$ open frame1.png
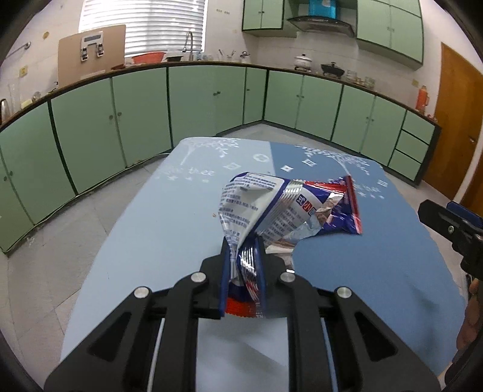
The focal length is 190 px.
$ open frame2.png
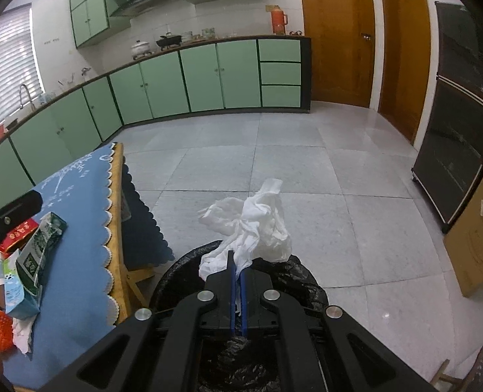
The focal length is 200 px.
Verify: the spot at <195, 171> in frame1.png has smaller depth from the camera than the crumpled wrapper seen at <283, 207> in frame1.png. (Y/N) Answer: N.
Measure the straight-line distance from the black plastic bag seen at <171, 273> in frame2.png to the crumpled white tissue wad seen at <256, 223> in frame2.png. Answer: About 34.5 centimetres.
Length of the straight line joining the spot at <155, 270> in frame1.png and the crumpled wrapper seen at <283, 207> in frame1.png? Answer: About 14.8 centimetres.
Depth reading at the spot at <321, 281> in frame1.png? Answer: About 17.0 centimetres.
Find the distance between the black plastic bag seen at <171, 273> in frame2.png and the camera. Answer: About 38.7 centimetres.
